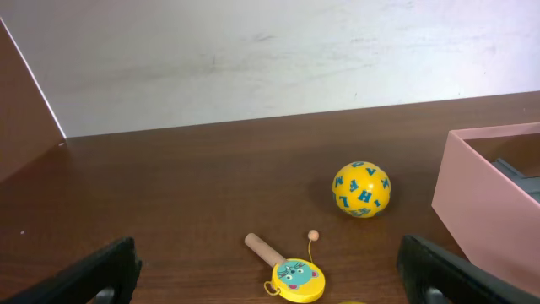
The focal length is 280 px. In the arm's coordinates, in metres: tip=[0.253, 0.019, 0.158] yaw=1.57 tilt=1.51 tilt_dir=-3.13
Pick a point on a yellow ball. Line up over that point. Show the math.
Yellow ball: at (360, 187)
Going straight down, the gripper lands: below the image
Error right in the image ≈ 0.089 m
Error up in the image ≈ 0.188 m
Image right, in the arm's axes = (cos(yaw), sin(yaw)) = (cos(1.57), sin(1.57)) = (0.001, 1.000)
Image up, in the arm's axes = (-sin(yaw), cos(yaw)) = (-1.000, 0.001)
Move = error right × image right + error up × image up = 0.089 × (0.001, 1.000) + 0.188 × (-1.000, 0.001) = (-0.188, 0.089) m
Goal = tip + move = (0.253, 0.019) + (-0.188, 0.089) = (0.065, 0.108) m
Distance to move = √((-0.188)² + 0.089²) = 0.208 m
Lined up before moving (within 0.02 m)? 0.208 ≥ 0.02, so no
